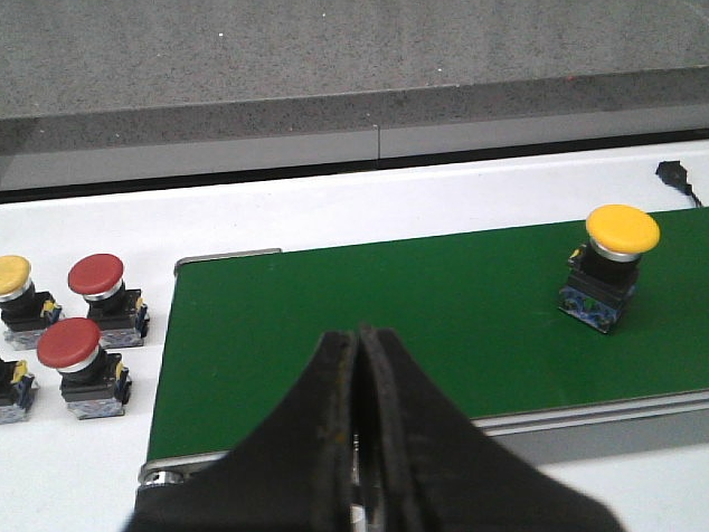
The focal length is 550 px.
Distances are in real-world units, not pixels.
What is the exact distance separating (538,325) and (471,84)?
0.27m

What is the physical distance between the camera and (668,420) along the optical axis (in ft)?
1.22

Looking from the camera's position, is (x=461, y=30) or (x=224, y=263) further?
(x=461, y=30)

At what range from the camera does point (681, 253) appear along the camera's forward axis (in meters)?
0.39

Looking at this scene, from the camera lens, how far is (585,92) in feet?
1.78

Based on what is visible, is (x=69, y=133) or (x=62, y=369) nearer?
(x=62, y=369)

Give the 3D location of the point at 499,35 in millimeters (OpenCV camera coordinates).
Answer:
(158, -251, 589)

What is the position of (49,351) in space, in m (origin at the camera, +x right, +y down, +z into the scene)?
(-0.189, 0.053, 0.346)

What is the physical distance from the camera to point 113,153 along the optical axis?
54.7 cm

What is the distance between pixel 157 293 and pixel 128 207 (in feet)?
0.43

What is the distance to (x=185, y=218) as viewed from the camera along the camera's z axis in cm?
54.4

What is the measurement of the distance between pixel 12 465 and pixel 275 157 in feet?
1.14

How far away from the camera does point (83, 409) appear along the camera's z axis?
0.39 m

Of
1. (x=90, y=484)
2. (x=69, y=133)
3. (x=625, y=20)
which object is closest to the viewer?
(x=90, y=484)

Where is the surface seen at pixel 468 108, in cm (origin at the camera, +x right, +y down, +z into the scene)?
(11.3, -15.6, 54.0)

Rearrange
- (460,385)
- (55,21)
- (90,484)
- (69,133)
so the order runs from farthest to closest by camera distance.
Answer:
1. (55,21)
2. (69,133)
3. (90,484)
4. (460,385)

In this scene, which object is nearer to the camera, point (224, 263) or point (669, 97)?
point (224, 263)

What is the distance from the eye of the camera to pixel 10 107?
1.690 ft

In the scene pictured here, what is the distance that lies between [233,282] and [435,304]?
5.62 inches

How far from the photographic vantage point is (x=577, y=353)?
33.8 cm

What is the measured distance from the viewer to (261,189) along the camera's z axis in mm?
572

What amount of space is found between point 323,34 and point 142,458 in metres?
0.47
